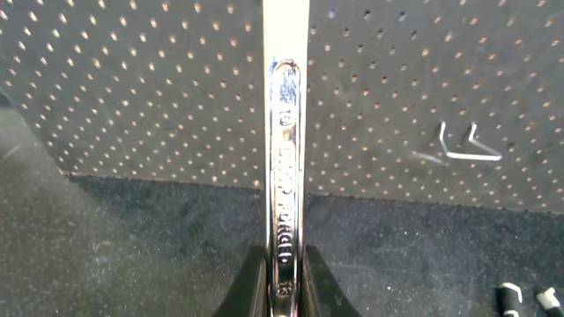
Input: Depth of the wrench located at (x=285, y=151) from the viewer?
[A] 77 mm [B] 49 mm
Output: [A] 77 mm
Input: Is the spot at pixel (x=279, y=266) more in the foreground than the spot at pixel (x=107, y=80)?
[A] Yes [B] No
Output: [A] Yes
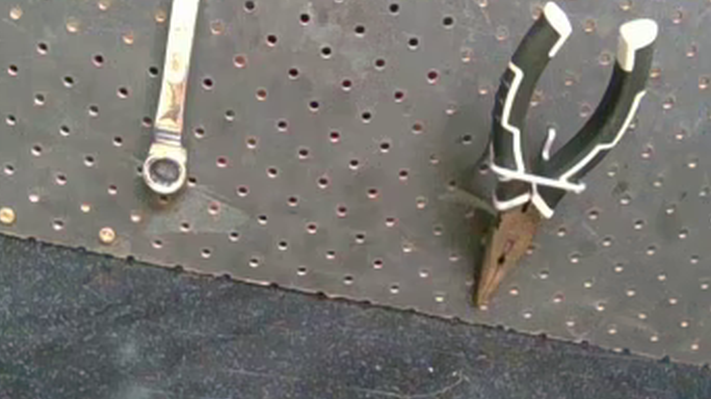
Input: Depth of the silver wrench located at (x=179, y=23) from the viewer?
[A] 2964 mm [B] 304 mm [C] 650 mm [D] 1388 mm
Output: [B] 304 mm
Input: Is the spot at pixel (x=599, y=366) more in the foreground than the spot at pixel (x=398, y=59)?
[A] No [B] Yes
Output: [A] No
